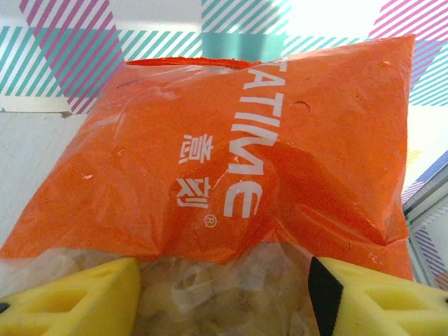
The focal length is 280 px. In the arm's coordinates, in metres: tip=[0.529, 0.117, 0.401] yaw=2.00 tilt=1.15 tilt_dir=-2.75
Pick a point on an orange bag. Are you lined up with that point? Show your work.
Orange bag: at (245, 162)
Spot straight below the gripper: (224, 275)
Error right in the picture ≈ 0.007 m
Error up in the picture ≈ 0.031 m
Picture right, in the arm's axes = (cos(yaw), sin(yaw)) = (cos(2.00), sin(2.00)) = (-0.416, 0.909)
Picture up, in the arm's axes = (-sin(yaw), cos(yaw)) = (-0.909, -0.416)
Move = error right * picture right + error up * picture up = 0.007 * (-0.416, 0.909) + 0.031 * (-0.909, -0.416) = (-0.031, -0.007) m
Goal = tip + move = (0.529, 0.117) + (-0.031, -0.007) = (0.498, 0.110) m
Distance to move = sqrt((-0.031)^2 + (-0.007)^2) = 0.032 m
Lined up (within 0.02 m)? 0.032 >= 0.02, so no
